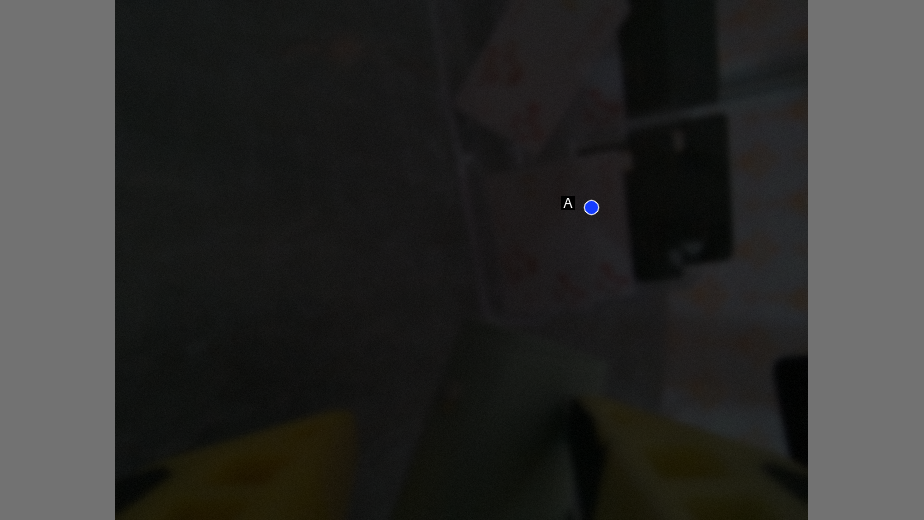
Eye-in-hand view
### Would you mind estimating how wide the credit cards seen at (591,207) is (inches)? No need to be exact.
1 inch

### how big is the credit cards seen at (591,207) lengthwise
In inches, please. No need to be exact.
3 inches

